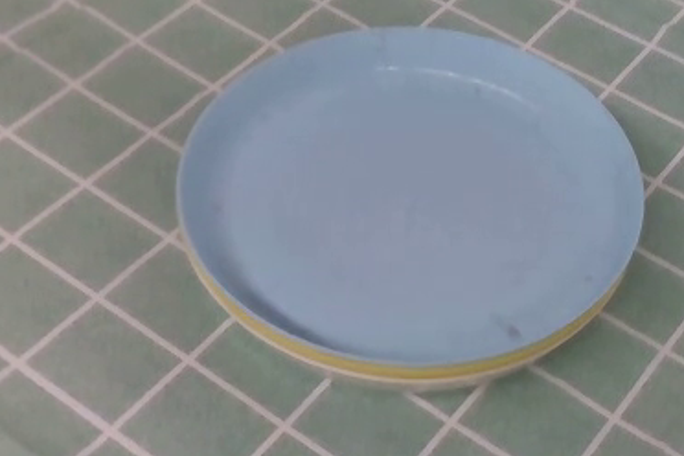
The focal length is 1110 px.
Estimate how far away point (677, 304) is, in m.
0.457
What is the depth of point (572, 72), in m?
0.537
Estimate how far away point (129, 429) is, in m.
0.408
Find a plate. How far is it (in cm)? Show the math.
Location: (410, 203)
Edge pixels: (178, 173), (637, 238)
Apparent size = sqrt((637 - 178)^2 + (238 - 173)^2) = 464 px
Real size ≈ 18.8 cm
Distance from the camera = focal length * real size / apparent size = 1110 * 18.8 / 464 = 45.0 cm
